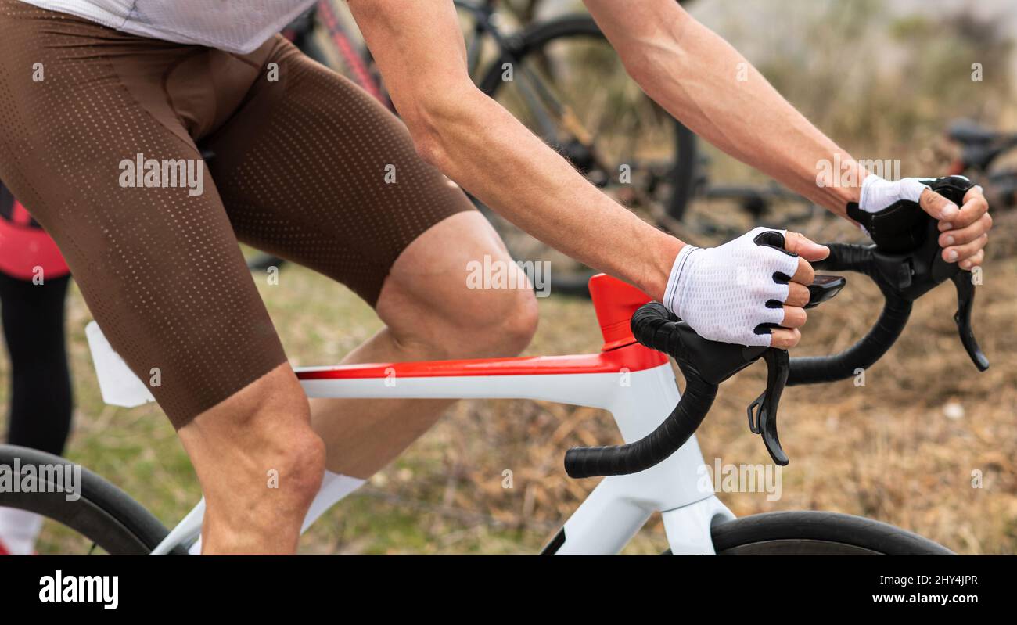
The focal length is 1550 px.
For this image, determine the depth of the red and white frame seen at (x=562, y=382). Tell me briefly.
Around 1.63 m.
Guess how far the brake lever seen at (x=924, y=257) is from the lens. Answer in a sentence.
The camera is 1.63 m from the brake lever seen at (x=924, y=257).
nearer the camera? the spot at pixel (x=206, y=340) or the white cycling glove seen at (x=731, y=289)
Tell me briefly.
Closer: the white cycling glove seen at (x=731, y=289)
